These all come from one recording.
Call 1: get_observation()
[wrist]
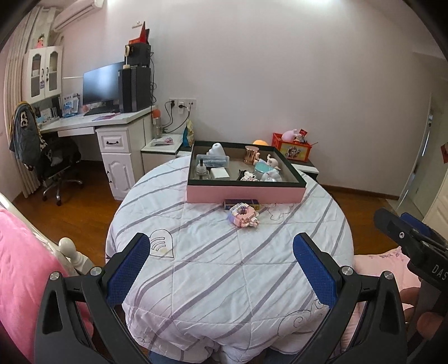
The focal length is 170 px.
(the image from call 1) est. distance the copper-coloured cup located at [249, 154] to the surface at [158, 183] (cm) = 29.0
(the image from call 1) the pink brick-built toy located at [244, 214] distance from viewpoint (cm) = 32.9
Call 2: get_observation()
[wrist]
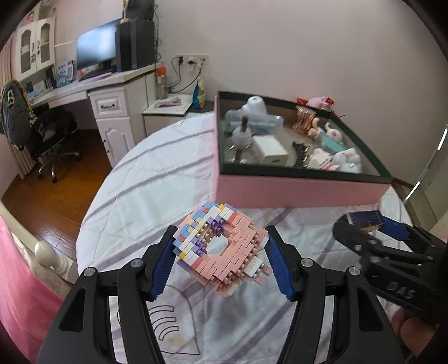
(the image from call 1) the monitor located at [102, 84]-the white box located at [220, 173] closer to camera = white box
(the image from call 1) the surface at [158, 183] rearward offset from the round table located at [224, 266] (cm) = 17.3
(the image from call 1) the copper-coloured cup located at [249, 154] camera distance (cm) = 53.5
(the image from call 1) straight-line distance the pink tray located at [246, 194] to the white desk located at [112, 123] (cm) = 109.6
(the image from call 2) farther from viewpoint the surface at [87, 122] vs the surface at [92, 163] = surface at [87, 122]
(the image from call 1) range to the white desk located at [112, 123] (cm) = 97.5
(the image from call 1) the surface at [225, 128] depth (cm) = 152.0
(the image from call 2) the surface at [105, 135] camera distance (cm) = 95.4
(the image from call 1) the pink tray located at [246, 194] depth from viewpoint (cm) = 37.6
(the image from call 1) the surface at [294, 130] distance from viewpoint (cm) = 135.2
